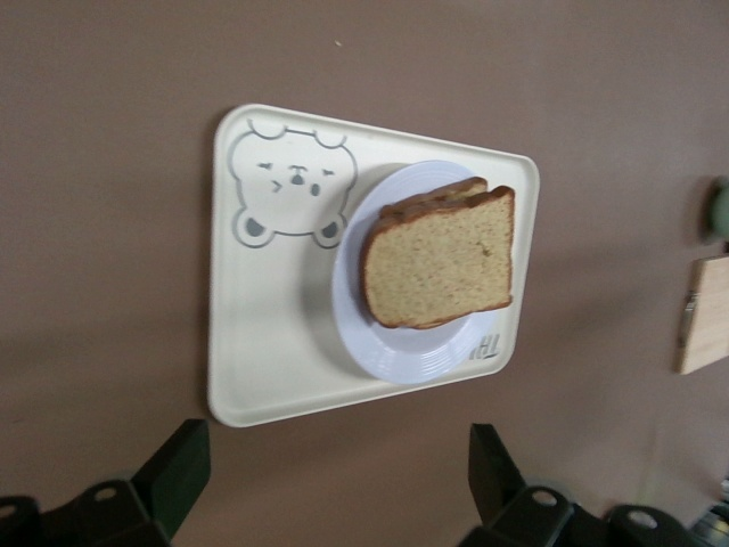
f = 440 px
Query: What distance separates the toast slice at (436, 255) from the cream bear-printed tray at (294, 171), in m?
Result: Estimated: 0.140 metres.
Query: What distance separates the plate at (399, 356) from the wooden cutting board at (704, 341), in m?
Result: Estimated: 0.811 metres.
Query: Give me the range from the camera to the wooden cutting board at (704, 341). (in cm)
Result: Around 90.8 centimetres.
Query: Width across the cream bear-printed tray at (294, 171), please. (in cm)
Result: The cream bear-printed tray at (294, 171): about 26.9 centimetres.
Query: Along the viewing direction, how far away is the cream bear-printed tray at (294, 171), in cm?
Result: About 37.1 centimetres from the camera.
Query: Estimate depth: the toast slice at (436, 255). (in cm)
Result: Maybe 38.2 centimetres.
